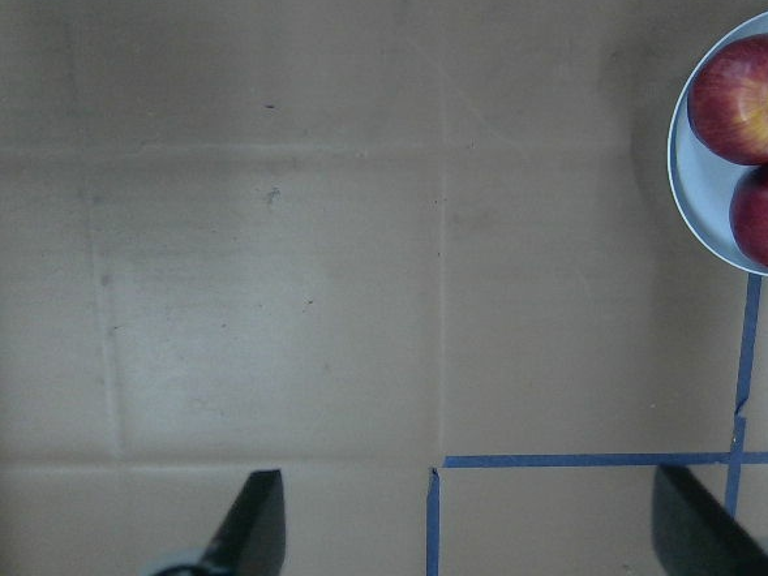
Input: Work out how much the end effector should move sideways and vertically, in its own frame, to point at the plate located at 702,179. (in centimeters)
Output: Move the gripper 18.7 centimeters right and 8.7 centimeters up.
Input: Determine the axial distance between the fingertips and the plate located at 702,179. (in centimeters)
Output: 28.1 centimeters more.
